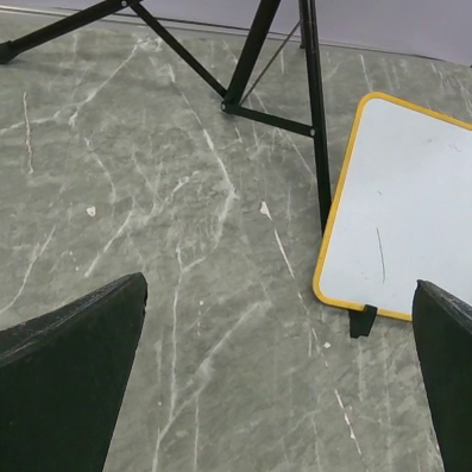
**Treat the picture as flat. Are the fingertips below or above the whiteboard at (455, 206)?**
Below.

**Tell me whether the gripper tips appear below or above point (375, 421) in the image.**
Above.

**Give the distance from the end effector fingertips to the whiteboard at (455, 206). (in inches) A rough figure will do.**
15 inches.

